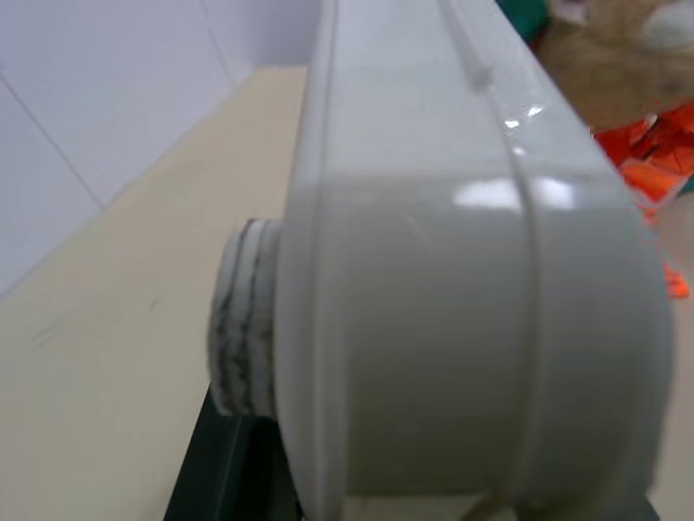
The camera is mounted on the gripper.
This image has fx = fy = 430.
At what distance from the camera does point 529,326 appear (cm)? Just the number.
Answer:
5.8
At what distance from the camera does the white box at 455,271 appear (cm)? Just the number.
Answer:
5.8
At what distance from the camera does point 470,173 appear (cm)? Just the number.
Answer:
6.0
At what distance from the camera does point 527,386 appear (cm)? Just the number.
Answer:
6.0
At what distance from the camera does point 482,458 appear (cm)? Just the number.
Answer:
6.3
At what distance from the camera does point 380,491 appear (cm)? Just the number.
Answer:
6.6
